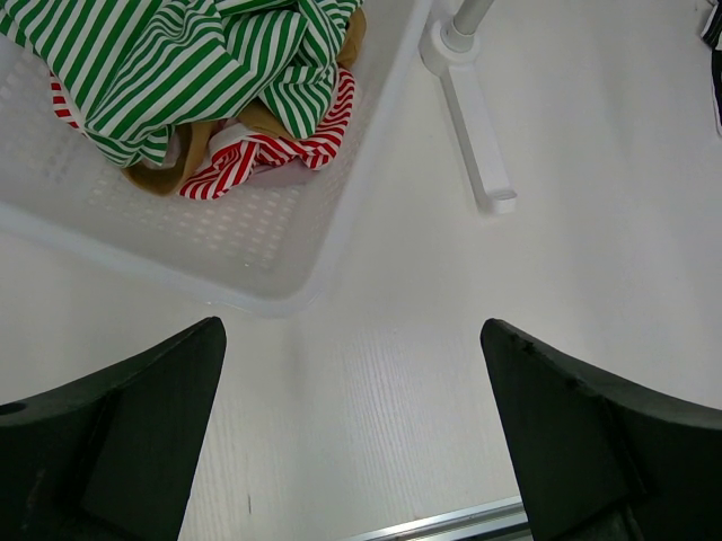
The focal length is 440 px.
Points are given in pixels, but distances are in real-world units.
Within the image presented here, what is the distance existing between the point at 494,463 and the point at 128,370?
0.372 metres

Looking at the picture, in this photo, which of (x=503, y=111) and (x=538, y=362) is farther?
(x=503, y=111)

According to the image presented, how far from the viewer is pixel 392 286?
0.408m

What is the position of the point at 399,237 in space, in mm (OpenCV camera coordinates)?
(35, -36, 419)

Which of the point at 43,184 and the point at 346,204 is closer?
the point at 346,204

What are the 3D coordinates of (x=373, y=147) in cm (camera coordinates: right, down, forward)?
(0.8, -9.3, 32.1)

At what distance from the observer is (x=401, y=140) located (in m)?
0.438

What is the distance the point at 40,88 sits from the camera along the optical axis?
0.318 m

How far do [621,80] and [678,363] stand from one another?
1.049 feet

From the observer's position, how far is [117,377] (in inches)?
3.67

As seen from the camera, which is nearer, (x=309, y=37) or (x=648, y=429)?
(x=648, y=429)

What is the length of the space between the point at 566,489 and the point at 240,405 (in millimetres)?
316

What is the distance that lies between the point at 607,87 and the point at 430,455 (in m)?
0.446

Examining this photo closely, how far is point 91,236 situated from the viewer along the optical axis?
0.281 m

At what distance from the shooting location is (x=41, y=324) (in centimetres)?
35.4

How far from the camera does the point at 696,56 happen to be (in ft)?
1.724

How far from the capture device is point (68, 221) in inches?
11.83

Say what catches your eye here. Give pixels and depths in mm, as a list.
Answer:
- basket (260, 242): 395 mm
